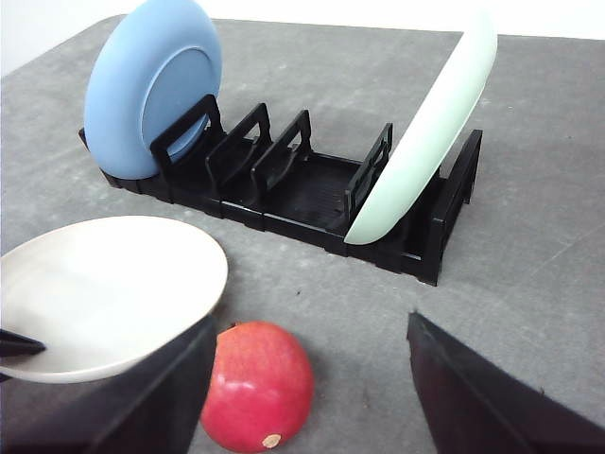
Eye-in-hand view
- How long is it, the white plate located at (441, 115)? Report lengths in centimeters. No need to be exact.
= 16
- Along the viewing direction, how far away is the white plate located at (441, 115)? Report lengths in centimeters. No need to be exact.
= 25
- Which of these is closer to the viewer: the dish rack or the blue plate located at (158, 63)?
= blue plate
